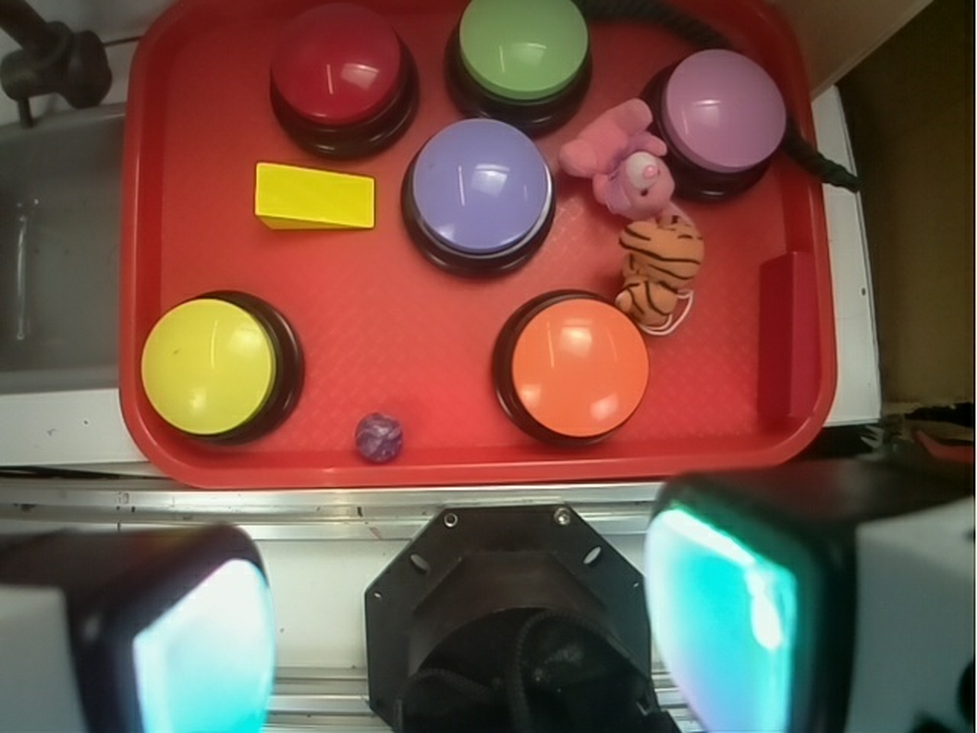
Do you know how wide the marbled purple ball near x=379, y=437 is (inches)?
0.9 in or so.

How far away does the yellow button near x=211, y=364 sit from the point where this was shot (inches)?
Approximately 9.7 in.

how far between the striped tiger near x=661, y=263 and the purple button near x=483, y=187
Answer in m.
About 0.099 m, straight-line.

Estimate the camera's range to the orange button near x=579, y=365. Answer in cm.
Its depth is about 25.8 cm.

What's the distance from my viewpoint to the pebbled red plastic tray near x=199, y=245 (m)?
Looks like 0.286 m.

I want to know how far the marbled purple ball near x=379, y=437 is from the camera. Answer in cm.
26.2 cm from the camera.

